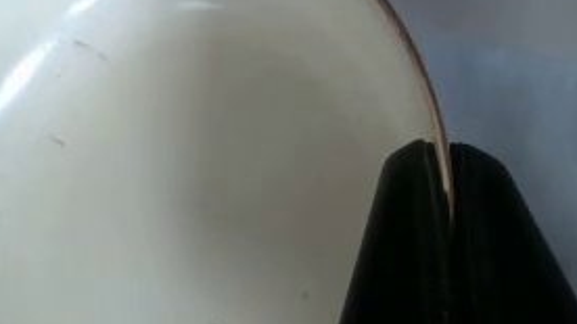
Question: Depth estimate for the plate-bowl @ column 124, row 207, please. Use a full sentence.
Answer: The plate-bowl @ column 124, row 207 appears at a camera distance of 18.1 cm.

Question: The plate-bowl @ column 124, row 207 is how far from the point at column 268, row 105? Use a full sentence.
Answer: Taking depth into account, the point at column 268, row 105 and the plate-bowl @ column 124, row 207 are 4.7 cm apart.

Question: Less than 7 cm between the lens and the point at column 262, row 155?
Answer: no

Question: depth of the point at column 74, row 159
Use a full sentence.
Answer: The estimated depth of the point at column 74, row 159 from the camera is 18.6 cm.

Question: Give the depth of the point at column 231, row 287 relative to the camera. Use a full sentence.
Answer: From the viewpoint of this photo, the point at column 231, row 287 is 17.1 cm away.

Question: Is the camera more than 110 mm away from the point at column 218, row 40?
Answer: yes

